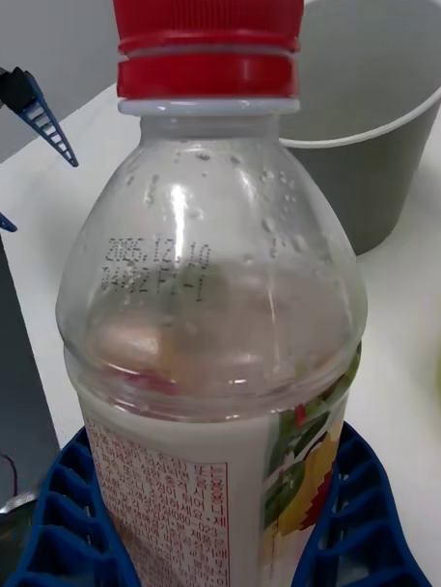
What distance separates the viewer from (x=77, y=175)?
732mm

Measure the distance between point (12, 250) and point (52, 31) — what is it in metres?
0.871

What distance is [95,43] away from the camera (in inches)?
48.30

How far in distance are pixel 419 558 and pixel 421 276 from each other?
0.296 meters

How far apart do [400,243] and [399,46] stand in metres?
0.217

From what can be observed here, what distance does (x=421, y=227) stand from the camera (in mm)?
486

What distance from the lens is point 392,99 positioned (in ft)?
1.451

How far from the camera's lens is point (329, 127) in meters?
0.511

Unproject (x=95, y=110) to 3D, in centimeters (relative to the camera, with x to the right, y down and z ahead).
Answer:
(-26.8, -39.2, 80.3)

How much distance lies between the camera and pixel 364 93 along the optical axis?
1.503 ft

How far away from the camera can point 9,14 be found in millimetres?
1078

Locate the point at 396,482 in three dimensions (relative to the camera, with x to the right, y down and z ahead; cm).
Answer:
(17.7, 19.0, 37.9)

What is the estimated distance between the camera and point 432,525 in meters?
0.357

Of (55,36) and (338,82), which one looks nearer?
(338,82)

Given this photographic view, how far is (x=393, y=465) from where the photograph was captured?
386mm

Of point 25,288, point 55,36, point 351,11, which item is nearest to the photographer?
point 351,11

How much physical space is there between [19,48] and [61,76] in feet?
0.448

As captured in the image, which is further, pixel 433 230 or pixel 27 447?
pixel 27 447

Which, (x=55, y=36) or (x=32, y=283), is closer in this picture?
(x=32, y=283)

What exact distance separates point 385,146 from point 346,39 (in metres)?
0.188

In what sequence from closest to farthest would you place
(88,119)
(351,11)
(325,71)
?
(351,11), (325,71), (88,119)

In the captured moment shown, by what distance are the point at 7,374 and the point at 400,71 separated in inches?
63.92

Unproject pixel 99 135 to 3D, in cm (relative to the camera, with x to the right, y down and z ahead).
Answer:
(-24.5, -32.1, 76.3)
